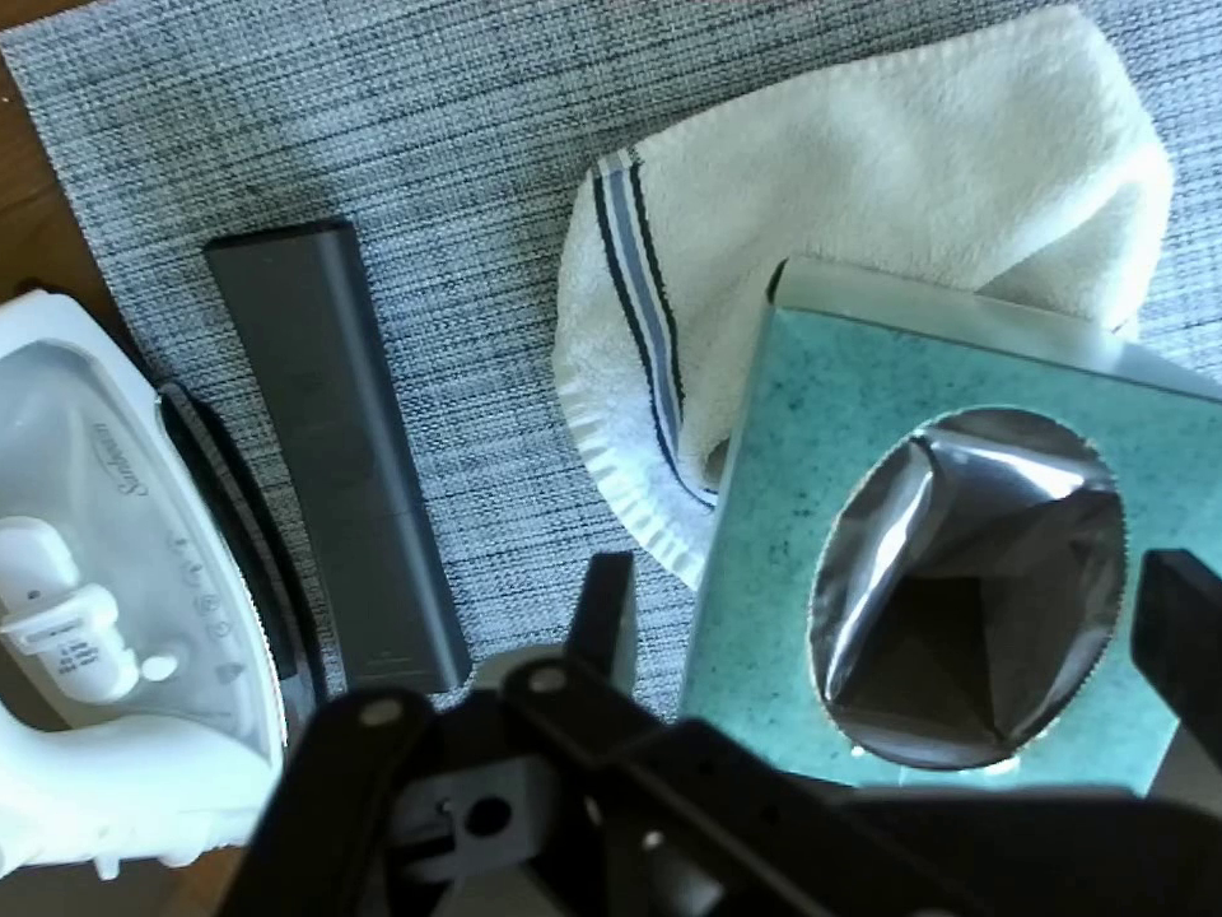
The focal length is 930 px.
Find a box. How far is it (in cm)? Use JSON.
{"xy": [766, 510], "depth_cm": 19.9}
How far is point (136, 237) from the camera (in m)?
0.345
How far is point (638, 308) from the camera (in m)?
0.320
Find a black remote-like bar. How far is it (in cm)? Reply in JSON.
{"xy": [332, 447], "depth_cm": 33.8}
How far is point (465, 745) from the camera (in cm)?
11.0
